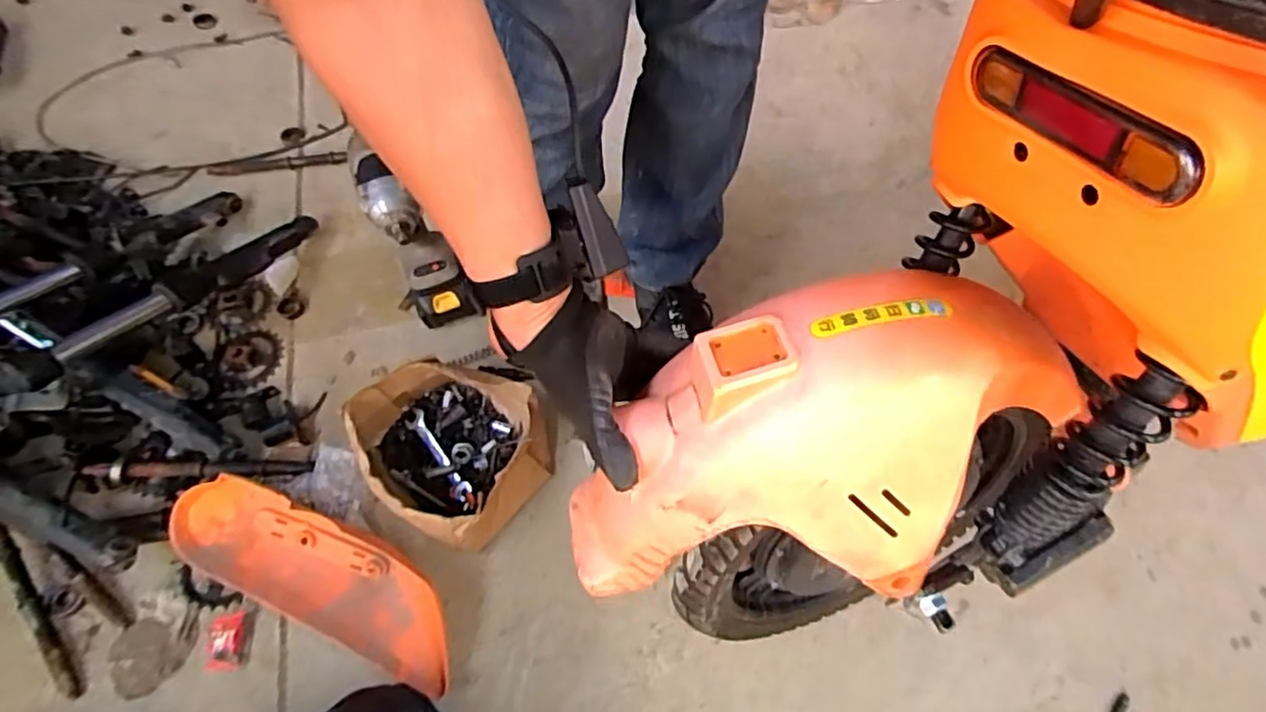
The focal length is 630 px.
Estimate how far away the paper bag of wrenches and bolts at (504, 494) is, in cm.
73.4
